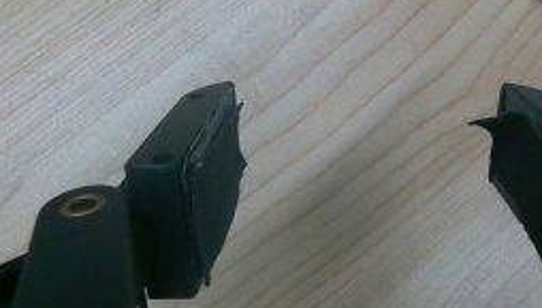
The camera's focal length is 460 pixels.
* **depth of point (400,180) (metres):** 0.138
* **distance between point (306,22) and point (434,93) (metres):** 0.047
* **measured depth of point (434,93) (metres):** 0.140
* **point (400,180) → point (496,210) length (metres):** 0.031
